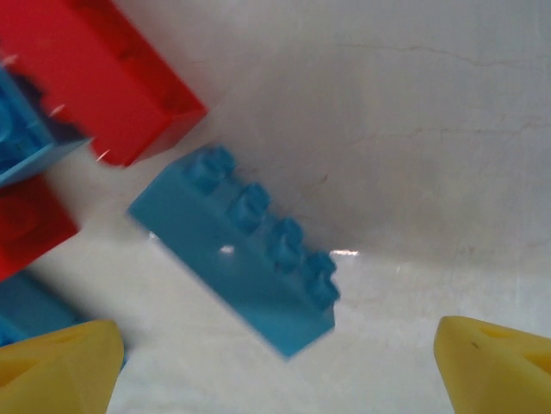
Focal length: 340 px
### Starting your eye at the red brick at x=103, y=78 in the image and moving it to the blue lego brick at x=241, y=250, does your gaze move right or left?
Right

### From which side of the photo should a sideways-moving cover start so that the blue lego brick at x=241, y=250 stays visible longer than the red brick at x=103, y=78, left or right?
Left

### Which of the blue lego brick at x=241, y=250 or the red brick at x=103, y=78 has the larger y coordinate if y increases downward in the image?
The blue lego brick

### If the photo were rotated 90 degrees clockwise, which would be further left: the blue lego brick at x=241, y=250 or the red brick at x=103, y=78?
The blue lego brick

